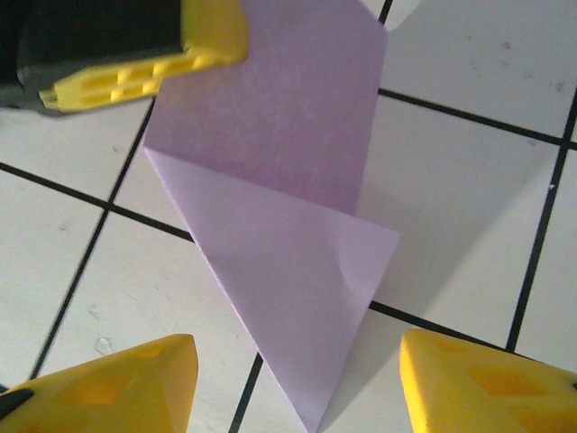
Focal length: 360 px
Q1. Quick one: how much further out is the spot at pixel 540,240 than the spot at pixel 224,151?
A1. 3.8 centimeters.

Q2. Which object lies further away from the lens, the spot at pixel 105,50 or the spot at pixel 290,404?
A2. The spot at pixel 290,404.

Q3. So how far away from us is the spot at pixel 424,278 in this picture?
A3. 16.0 centimeters.

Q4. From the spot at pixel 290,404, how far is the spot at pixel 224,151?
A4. 11.3 centimeters.

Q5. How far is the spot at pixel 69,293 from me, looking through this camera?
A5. 17.6 centimeters.

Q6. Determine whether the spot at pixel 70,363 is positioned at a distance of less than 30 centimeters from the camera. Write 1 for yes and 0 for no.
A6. 1

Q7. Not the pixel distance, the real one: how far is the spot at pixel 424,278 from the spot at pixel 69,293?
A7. 17.1 centimeters.

